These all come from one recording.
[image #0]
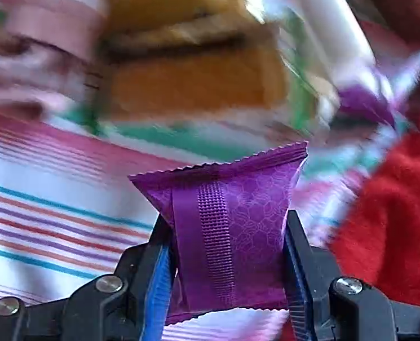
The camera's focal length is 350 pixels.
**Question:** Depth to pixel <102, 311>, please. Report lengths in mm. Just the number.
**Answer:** 71

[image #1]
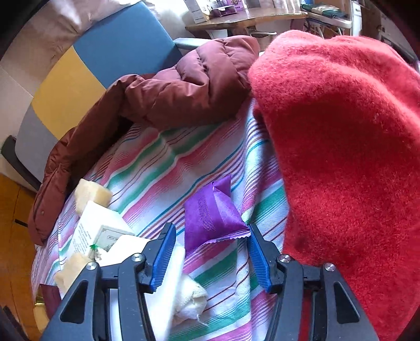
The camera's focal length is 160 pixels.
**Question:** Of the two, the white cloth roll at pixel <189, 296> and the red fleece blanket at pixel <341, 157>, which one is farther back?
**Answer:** white cloth roll

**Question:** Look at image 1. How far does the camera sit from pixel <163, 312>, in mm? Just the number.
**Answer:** 70

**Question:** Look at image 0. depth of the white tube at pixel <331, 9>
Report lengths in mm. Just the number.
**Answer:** 135

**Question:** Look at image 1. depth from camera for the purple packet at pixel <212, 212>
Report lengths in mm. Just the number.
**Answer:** 112

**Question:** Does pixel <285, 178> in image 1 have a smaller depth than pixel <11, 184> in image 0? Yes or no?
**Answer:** Yes.

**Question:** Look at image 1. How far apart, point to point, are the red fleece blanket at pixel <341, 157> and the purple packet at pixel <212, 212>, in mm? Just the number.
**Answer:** 92

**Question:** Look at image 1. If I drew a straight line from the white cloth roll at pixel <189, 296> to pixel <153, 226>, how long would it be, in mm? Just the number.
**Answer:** 94

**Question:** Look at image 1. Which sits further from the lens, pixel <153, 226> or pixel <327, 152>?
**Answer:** pixel <153, 226>

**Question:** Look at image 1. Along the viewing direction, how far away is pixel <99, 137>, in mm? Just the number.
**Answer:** 228

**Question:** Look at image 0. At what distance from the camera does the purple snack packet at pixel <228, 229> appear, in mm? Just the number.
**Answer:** 99

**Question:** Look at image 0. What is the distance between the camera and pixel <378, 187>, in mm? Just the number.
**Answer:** 206

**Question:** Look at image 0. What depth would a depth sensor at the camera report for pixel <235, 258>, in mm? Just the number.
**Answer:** 99

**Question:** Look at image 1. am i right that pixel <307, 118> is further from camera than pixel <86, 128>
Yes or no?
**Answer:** No.

